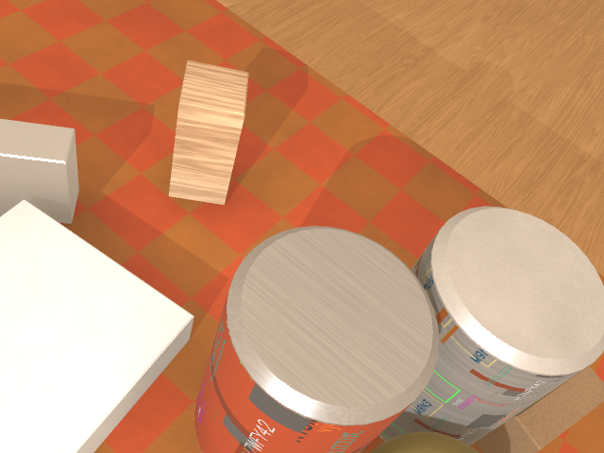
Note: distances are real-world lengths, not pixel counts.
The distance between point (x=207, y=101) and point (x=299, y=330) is 147 mm.
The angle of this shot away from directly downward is 39 degrees.
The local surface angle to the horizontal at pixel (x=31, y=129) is 0 degrees.
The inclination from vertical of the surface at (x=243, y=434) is 0 degrees.
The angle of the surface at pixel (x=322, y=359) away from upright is 90 degrees.
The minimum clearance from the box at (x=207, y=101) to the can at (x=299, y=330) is 90 mm.
